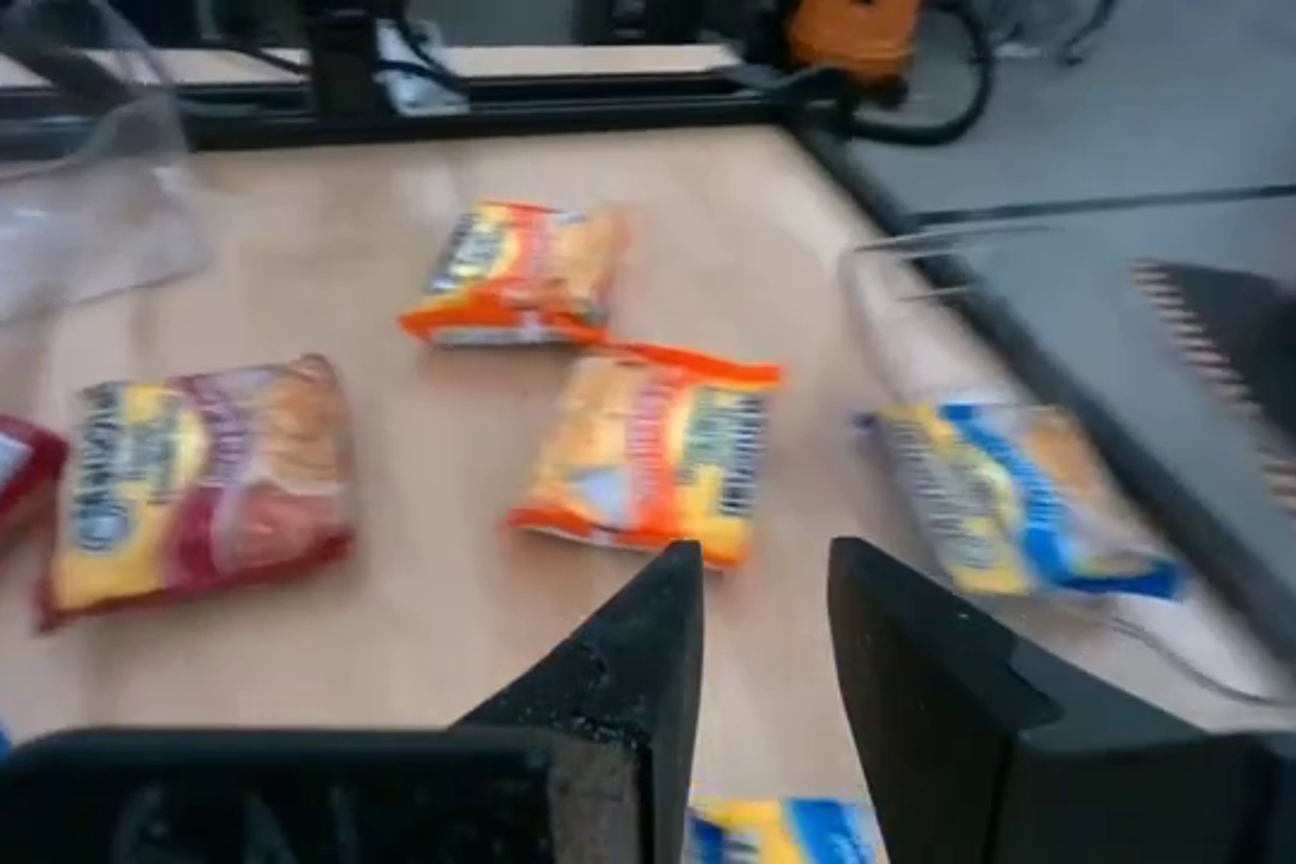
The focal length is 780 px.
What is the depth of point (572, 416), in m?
0.38
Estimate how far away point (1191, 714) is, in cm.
34.3
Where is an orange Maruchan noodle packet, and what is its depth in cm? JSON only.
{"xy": [644, 483], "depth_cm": 35.4}
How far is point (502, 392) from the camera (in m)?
0.42
